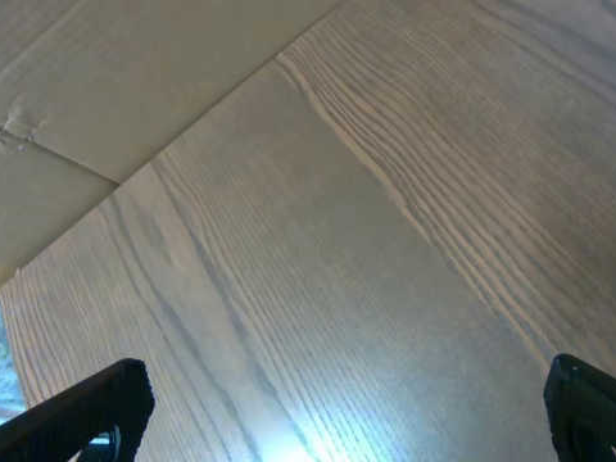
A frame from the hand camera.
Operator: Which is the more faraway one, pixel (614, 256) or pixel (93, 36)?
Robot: Pixel (93, 36)
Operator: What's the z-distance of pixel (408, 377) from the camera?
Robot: 13.3 inches
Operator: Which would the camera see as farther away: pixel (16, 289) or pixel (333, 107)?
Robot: Pixel (16, 289)
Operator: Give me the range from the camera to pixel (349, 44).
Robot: 18.2 inches
